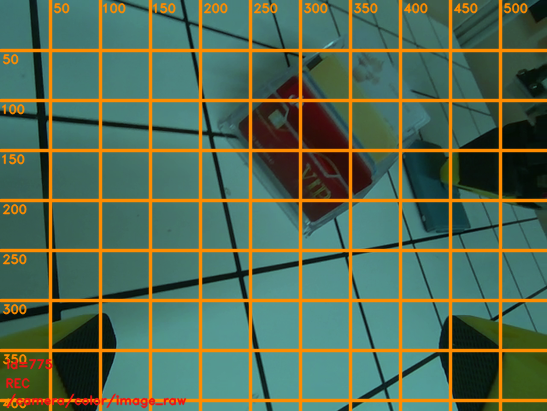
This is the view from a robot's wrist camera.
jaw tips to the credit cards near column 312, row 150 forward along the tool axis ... 0.158 m.
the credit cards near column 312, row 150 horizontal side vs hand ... Right.
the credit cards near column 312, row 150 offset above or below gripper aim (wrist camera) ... Up: 0.004 m.
